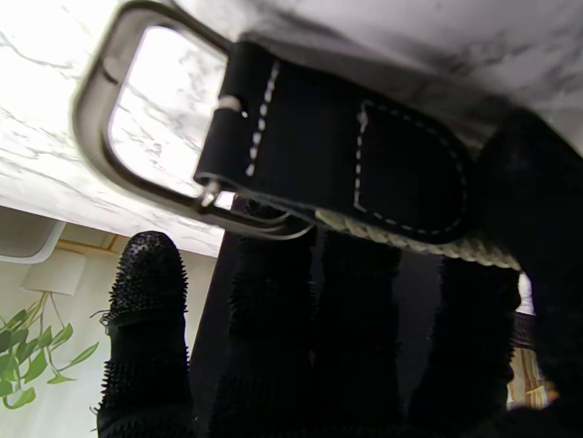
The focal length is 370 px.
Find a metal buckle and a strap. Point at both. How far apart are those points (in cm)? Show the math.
Metal buckle: at (143, 14), depth: about 7.3 cm
Strap: at (324, 147), depth: about 7.5 cm
Gap in the image plane: about 4.4 cm
Depth gap = 7.5 - 7.3 = 0.2 cm
Straight-line distance = sqrt(gap in the image plane^2 + depth gap^2) = sqrt(4.4^2 + 0.2^2) = 4.4 cm
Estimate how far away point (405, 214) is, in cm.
8.0
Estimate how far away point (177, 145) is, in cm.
14.1
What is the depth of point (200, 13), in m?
0.073
